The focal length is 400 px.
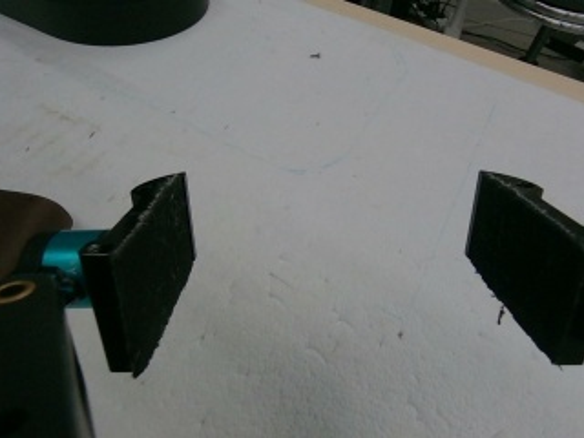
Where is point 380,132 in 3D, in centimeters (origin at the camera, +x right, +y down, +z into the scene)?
(5.9, -5.7, 26.2)

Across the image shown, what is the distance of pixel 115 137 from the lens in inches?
9.51

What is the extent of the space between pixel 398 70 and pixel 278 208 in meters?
0.176

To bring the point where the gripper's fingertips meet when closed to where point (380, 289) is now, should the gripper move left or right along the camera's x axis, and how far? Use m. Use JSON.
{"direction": "right", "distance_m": 0.031}

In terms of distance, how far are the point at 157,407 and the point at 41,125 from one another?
190mm

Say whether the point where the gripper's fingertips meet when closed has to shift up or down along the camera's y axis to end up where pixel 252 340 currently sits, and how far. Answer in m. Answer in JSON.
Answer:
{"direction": "down", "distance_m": 0.045}

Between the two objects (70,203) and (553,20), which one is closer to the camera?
(70,203)

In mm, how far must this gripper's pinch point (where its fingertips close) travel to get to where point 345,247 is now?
91

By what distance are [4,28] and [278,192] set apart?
0.888ft

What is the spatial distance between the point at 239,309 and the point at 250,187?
2.92 inches

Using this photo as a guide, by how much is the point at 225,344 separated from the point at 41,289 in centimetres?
10.8

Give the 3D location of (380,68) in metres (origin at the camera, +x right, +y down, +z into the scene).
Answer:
(0.070, -0.119, 0.312)

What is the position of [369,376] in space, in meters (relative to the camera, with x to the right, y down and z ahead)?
(0.032, 0.065, 0.162)

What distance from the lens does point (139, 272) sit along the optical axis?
0.081m

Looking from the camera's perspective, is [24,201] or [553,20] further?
[553,20]

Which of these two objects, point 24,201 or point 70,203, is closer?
point 24,201

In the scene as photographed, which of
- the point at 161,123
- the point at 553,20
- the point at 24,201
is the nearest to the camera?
the point at 24,201

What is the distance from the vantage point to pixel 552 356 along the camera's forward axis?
0.080m

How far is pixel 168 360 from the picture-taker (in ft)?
0.529

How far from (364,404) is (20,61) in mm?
318

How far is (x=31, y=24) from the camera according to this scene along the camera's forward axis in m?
0.309

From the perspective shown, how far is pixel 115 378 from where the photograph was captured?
15.5 centimetres

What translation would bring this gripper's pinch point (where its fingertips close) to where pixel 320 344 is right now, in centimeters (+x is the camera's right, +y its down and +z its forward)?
(0.1, 4.7, 5.7)

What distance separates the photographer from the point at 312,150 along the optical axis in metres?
0.246

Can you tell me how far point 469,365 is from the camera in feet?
0.548

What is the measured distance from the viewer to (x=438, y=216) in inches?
8.60

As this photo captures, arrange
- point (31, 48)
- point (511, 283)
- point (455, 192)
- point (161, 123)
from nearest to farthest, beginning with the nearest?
point (511, 283)
point (455, 192)
point (161, 123)
point (31, 48)
